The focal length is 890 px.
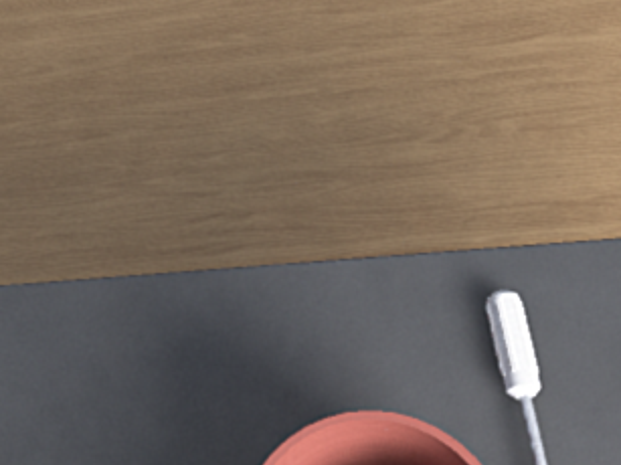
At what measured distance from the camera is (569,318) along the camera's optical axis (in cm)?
41.9

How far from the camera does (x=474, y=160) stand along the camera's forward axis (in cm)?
120.8

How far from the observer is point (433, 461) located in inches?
13.32

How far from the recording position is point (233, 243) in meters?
1.187

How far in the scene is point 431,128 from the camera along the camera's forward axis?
1239 millimetres

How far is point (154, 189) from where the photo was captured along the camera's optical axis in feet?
4.072

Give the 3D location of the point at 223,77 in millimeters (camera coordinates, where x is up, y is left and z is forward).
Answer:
(227, 129, 1319)

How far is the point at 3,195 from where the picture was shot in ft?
4.148

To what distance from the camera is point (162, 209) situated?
4.016 feet

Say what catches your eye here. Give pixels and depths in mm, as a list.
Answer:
- screwdriver (520, 379): 393 mm
